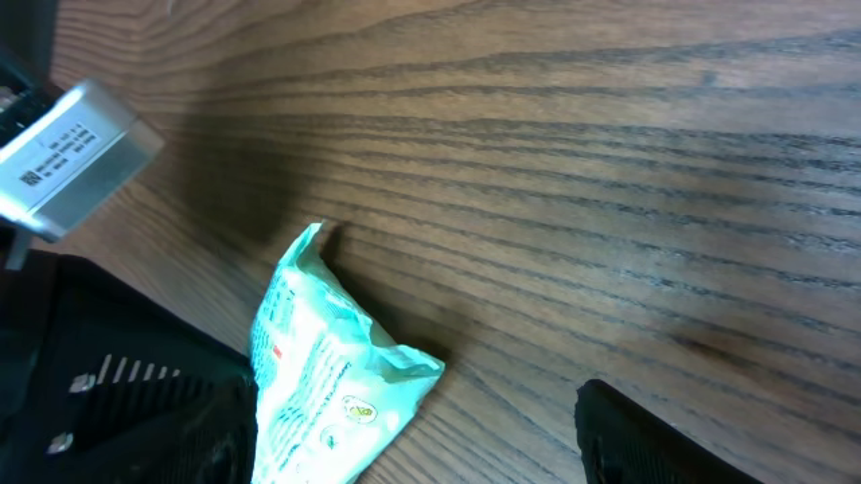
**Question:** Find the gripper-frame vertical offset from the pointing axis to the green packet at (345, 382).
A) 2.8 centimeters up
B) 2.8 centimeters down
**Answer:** B

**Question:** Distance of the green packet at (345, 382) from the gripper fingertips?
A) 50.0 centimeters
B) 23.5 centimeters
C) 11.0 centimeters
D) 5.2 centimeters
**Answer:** D

